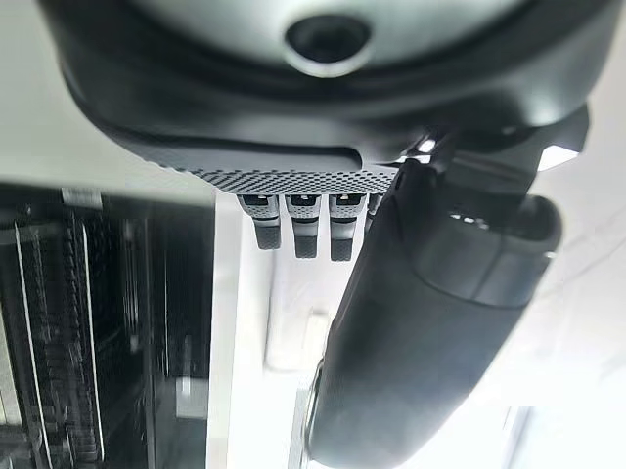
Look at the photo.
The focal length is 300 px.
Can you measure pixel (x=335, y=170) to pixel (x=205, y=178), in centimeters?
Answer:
My estimate is 4 cm.
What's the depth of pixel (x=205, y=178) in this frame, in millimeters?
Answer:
Roughly 87 mm from the viewpoint.
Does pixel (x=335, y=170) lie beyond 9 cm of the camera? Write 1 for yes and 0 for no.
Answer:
0
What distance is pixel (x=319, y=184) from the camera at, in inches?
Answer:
Looks like 4 in.
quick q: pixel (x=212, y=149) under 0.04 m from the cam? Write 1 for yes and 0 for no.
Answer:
0
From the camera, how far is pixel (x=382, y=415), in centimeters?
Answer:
Approximately 8 cm.
